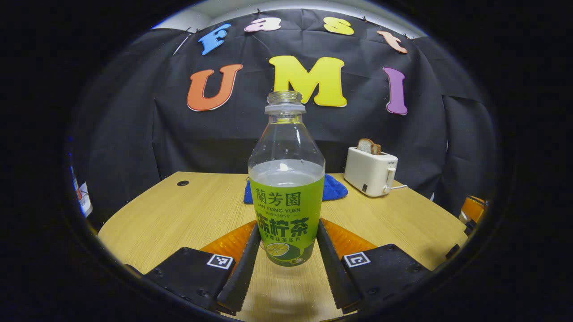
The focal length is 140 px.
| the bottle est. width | 5.2 cm. |
